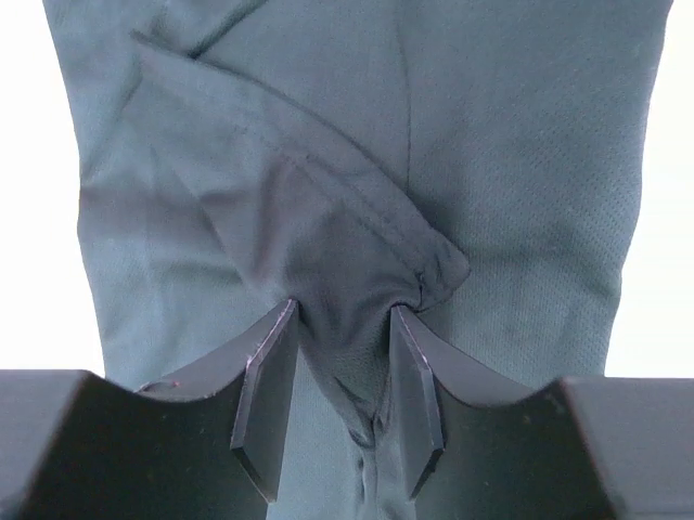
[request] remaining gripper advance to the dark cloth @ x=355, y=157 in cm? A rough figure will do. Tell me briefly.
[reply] The dark cloth @ x=355, y=157: 3 cm.
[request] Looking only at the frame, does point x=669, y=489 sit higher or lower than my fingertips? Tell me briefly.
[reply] Point x=669, y=489 is lower in the frame.
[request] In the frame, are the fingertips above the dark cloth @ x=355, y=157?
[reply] No.
